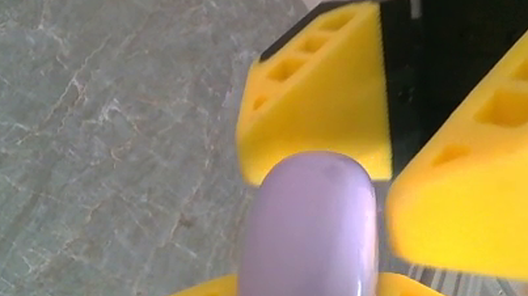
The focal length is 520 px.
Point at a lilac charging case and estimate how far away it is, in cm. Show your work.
Pixel: (305, 275)
Edges: (237, 288), (376, 288)
Span in pixels = 376 - 237 = 139 px
True span ~ 1.9 cm
Depth = focal length * true span / span in pixels = 520 * 1.9 / 139 = 7.1 cm
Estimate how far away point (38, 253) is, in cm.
30.0
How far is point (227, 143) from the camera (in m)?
0.455
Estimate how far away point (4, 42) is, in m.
0.337
